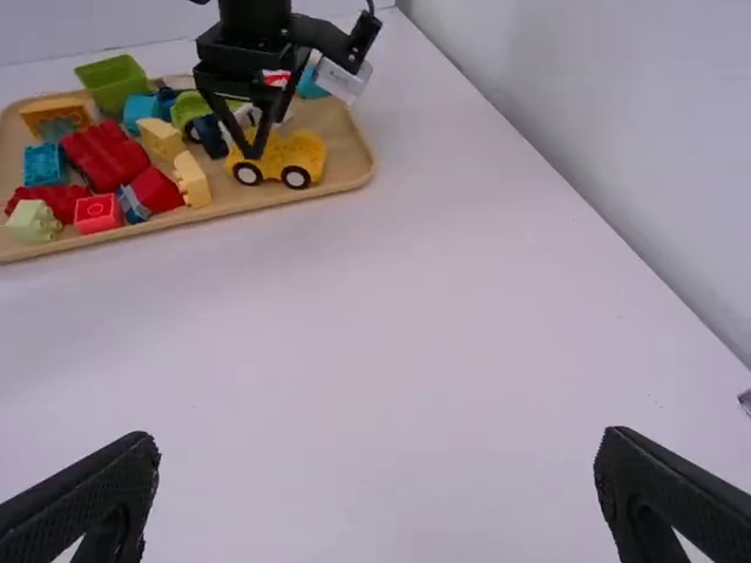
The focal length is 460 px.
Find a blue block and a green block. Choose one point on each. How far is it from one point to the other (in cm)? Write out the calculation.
Blue block: pixel (46, 163), depth ≈ 44.3 cm
Green block: pixel (113, 83), depth ≈ 52.8 cm
Offset across the image ≈ 11.7 cm
Depth offset = 52.8 - 44.3 = 8.5 cm
Distance = √(offset across the image² + depth offset²) = √(11.7² + 8.5²) = 14.5 cm
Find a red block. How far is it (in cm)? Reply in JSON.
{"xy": [103, 155], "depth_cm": 44.9}
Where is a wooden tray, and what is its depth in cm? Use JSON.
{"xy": [271, 197], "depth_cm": 44.0}
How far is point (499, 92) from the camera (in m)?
0.589
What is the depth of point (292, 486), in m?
0.289
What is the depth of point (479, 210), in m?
0.451
